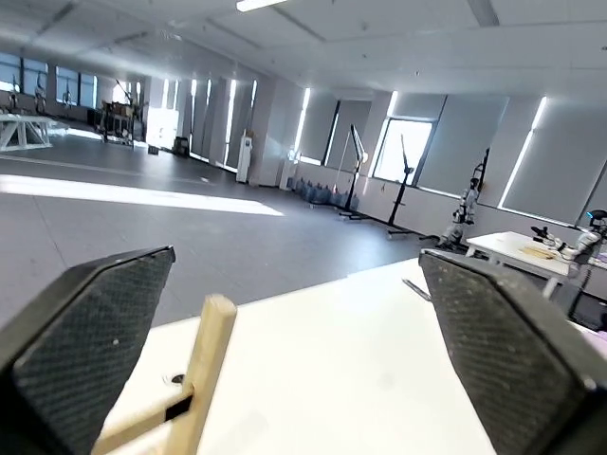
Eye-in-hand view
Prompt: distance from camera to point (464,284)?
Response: About 7.3 centimeters

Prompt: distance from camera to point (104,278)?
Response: About 6.7 centimeters

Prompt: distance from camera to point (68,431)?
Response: About 5.5 centimeters

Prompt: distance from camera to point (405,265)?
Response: About 129.2 centimeters

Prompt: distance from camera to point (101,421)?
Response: About 6.8 centimeters

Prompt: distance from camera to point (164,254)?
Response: About 9.5 centimeters

